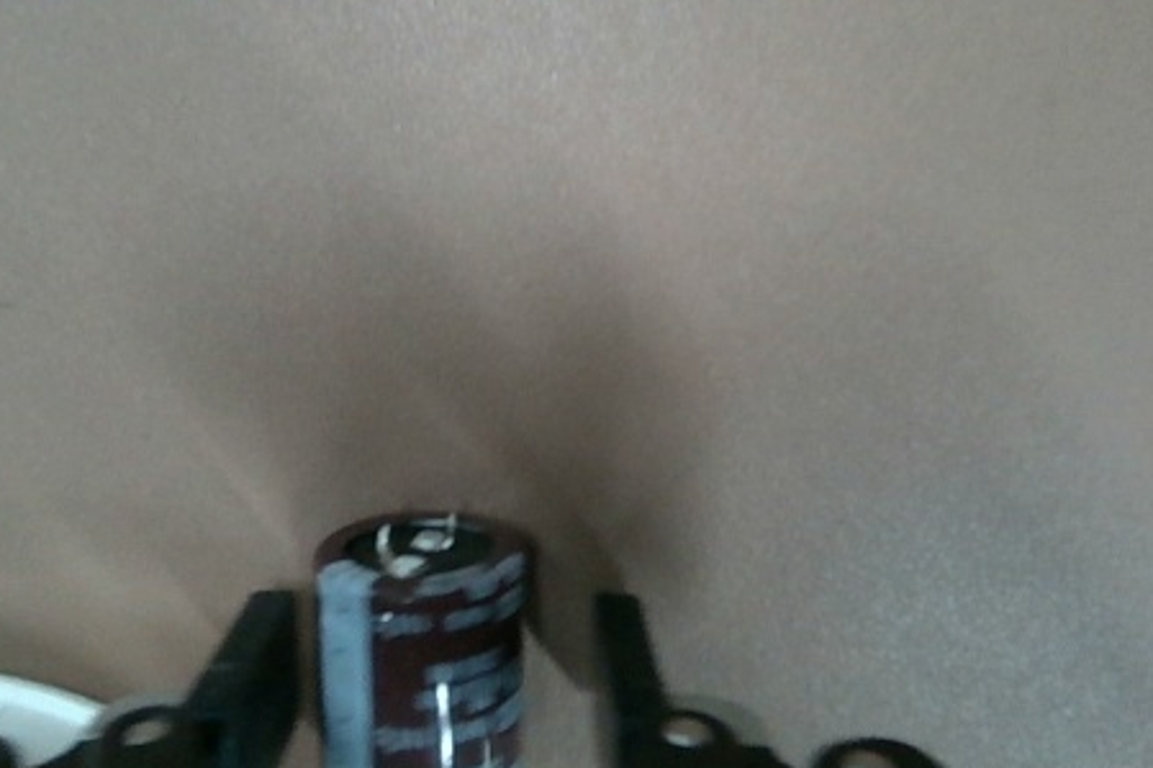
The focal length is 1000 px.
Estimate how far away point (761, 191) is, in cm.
14.7
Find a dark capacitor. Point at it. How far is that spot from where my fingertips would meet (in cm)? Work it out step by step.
Where the fingertips would meet: pixel (441, 680), depth ~ 16.4 cm
Dark capacitor: pixel (422, 707), depth ~ 13.5 cm
Ahead = object depth - fingertip depth = 13.5 - 16.4 = -2.9 cm
Right of the fingertips ~ -0.1 cm
Down from the fingertips ~ -0.7 cm
Distance = sqrt(ahead**2 + right**2 + down**2) = sqrt((-2.9)**2 + (-0.1)**2 + (-0.7)**2) = 3.0 cm
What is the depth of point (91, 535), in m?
0.16
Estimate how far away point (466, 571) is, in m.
0.14
